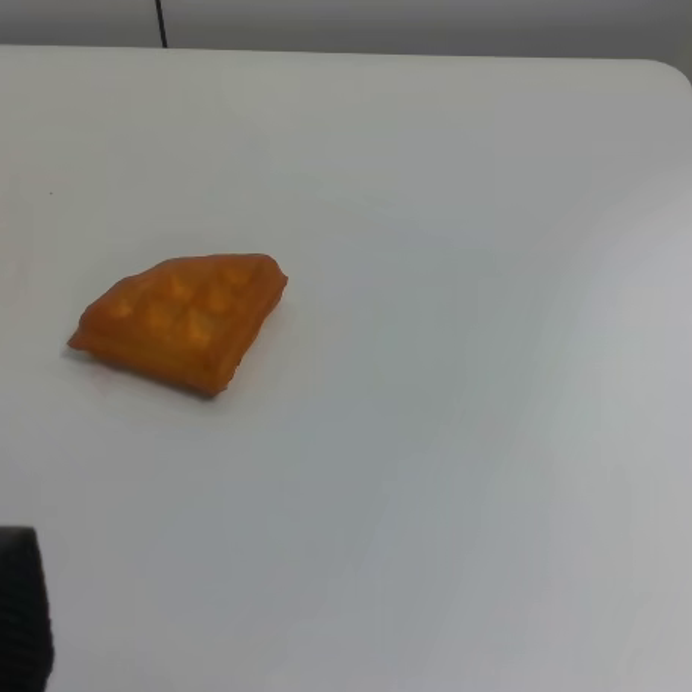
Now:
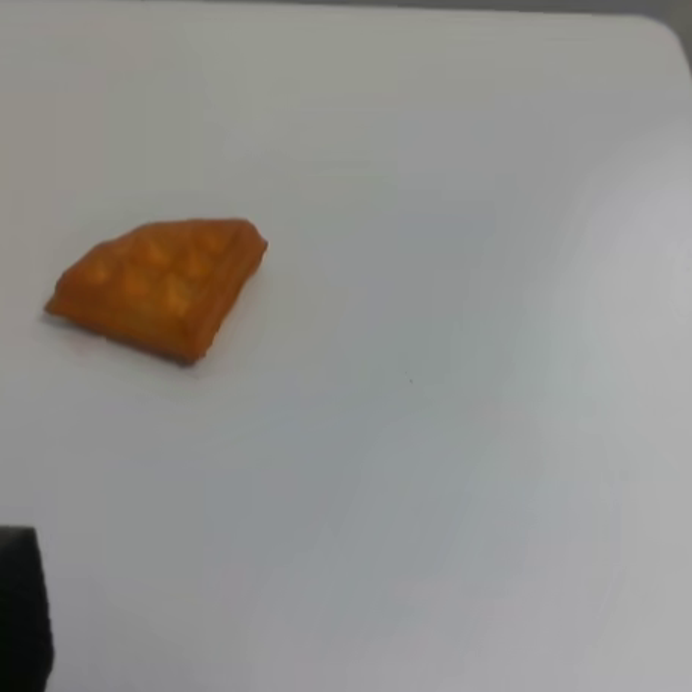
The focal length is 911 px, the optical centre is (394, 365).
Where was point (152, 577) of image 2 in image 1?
[172, 608]
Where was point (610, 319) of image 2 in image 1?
[632, 350]
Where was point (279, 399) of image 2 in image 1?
[300, 431]
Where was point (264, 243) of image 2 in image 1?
[284, 278]
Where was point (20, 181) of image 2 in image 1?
[46, 223]
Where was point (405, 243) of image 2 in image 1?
[425, 278]
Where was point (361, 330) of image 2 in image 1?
[382, 362]
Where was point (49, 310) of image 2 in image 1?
[72, 344]
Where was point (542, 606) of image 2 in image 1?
[570, 637]
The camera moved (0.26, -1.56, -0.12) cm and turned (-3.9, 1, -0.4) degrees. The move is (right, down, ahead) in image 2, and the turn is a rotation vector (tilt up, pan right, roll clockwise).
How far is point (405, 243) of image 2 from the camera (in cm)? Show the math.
In image 1: (425, 278)
Lens distortion: small
With the camera's turn undone = (425, 278) rotated by (3.9, -1, 0.4) degrees = (410, 215)
Disparity in y = 215 − 243 = -28 px
Pixels from centre = 215 − 365 = -150 px
Depth = (focal length × move down − pixels from centre × move ahead) / disparity = (911 × (-1.56) − (-150) × (-0.12)) / (-28) = (-1421.16 − 18) / (-28) = -1439.16 / (-28) = 51.4 cm
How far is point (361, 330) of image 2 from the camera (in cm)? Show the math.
In image 1: (382, 362)
Lens distortion: small
With the camera's turn undone = (382, 362) rotated by (3.9, -1, 0.4) degrees = (366, 300)
Disparity in y = 300 − 330 = -30 px
Pixels from centre = 300 − 365 = -65 px
Depth = (focal length × move down − pixels from centre × move ahead) / disparity = (911 × (-1.56) − (-65) × (-0.12)) / (-30) = (-1421.16 − 7.8) / (-30) = -1428.96 / (-30) = 47.6 cm
